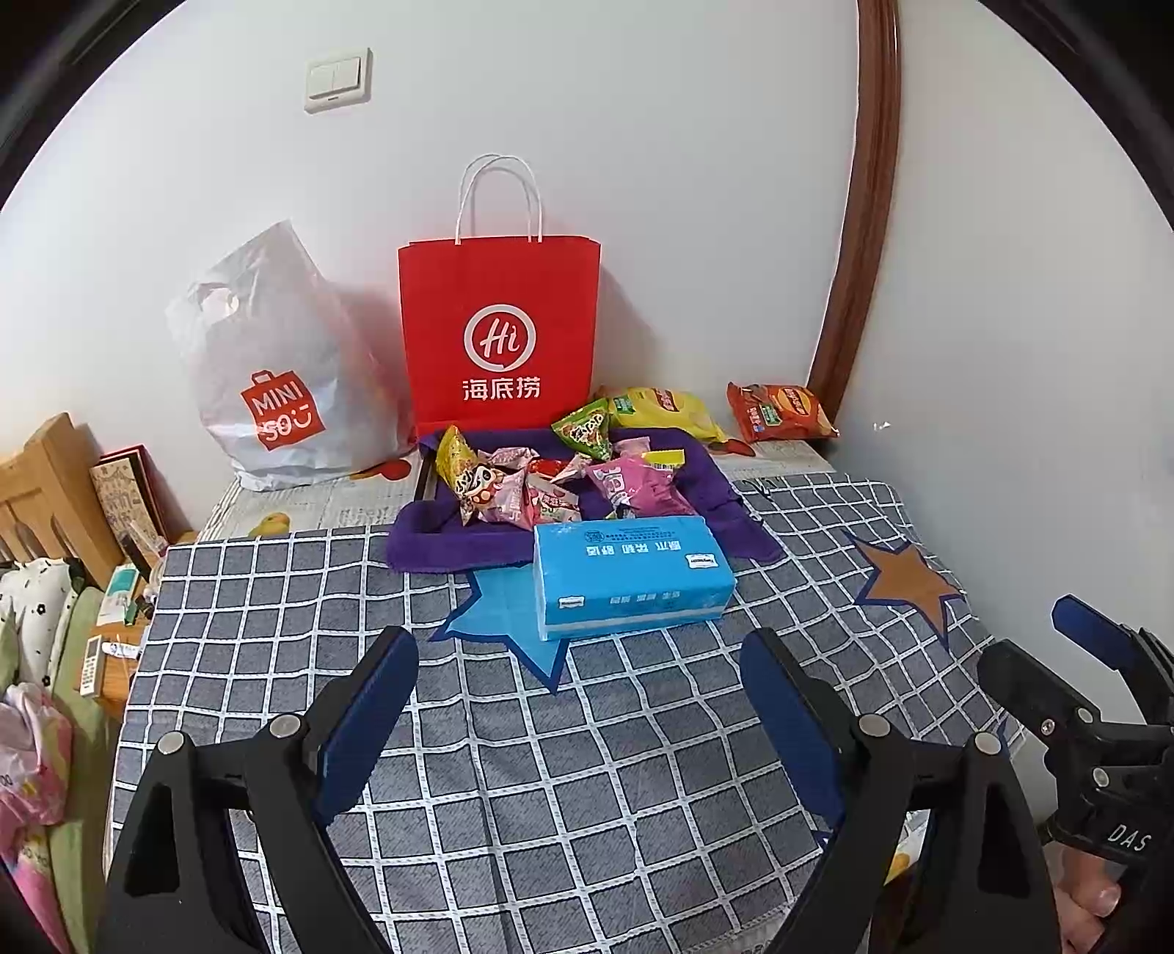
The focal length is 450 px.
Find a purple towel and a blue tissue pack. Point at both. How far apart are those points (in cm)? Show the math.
Purple towel: at (455, 539), depth ≈ 39.0 cm
Blue tissue pack: at (631, 576), depth ≈ 34.2 cm
Offset in the image plane ≈ 15.2 cm
Depth offset = 39.0 - 34.2 = 4.8 cm
Total distance = sqrt(offset in the image plane^2 + depth offset^2) = sqrt(15.2^2 + 4.8^2) = 15.9 cm
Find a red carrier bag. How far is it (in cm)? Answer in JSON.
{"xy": [499, 330], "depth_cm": 49.3}
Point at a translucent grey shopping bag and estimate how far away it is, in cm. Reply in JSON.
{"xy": [279, 359], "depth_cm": 39.0}
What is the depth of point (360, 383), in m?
0.471
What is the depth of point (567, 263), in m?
0.454
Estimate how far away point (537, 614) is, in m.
0.377
